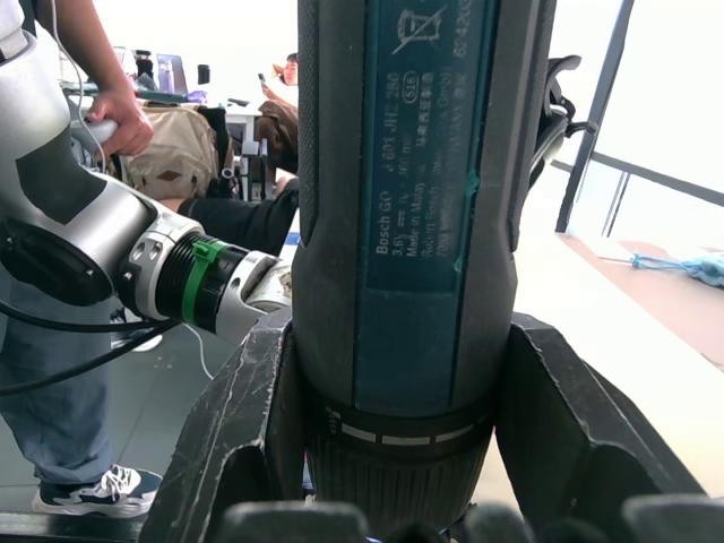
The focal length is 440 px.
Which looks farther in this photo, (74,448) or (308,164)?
(74,448)

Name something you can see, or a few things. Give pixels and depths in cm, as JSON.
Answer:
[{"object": "person", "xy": [104, 57], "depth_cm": 69.9}]

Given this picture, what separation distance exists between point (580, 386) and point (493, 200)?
0.096 ft

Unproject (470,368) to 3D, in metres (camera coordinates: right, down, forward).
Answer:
(0.018, 0.016, 0.070)

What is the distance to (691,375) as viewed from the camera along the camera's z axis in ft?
1.286

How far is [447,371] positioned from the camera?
68 mm

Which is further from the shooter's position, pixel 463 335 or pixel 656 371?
pixel 656 371

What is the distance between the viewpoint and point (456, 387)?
0.070 metres

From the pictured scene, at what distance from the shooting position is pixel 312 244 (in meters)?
0.068

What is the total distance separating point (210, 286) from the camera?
26.3 cm

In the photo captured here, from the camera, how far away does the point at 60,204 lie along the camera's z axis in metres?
0.237

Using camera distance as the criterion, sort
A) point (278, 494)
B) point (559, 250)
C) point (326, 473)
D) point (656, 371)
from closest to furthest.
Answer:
point (278, 494) → point (326, 473) → point (656, 371) → point (559, 250)

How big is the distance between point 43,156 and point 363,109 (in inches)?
9.11

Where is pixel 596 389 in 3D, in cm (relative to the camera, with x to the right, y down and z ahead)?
(3.4, 1.7, 6.3)

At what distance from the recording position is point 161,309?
10.69 inches

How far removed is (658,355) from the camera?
41.7cm

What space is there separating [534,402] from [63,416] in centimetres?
85.0
